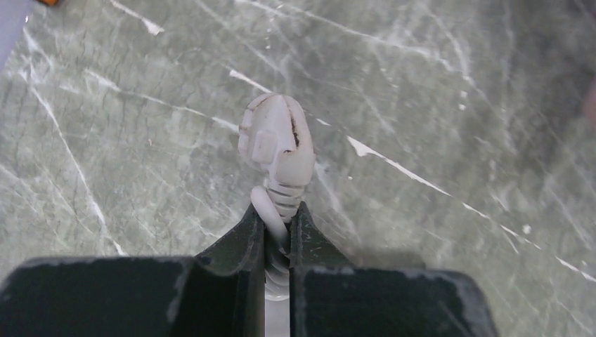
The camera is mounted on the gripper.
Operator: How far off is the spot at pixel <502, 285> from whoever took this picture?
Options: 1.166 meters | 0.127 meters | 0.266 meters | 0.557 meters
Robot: 0.266 meters
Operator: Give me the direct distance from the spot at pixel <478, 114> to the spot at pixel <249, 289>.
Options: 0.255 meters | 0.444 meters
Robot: 0.255 meters
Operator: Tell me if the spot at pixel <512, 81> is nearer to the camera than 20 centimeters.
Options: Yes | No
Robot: No
